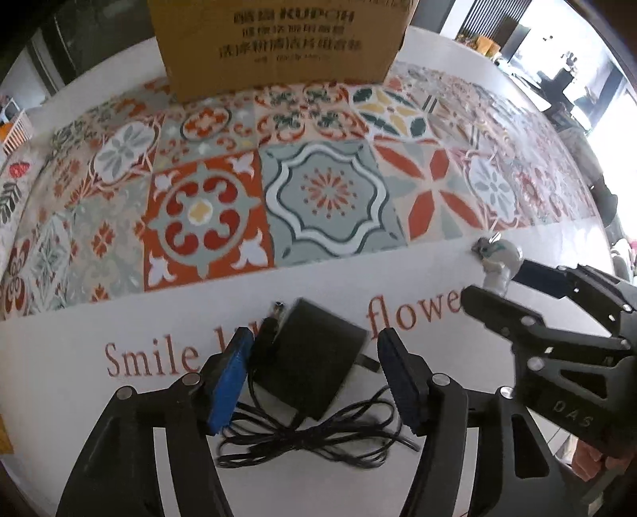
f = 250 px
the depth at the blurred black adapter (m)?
0.117
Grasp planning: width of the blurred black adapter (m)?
0.042
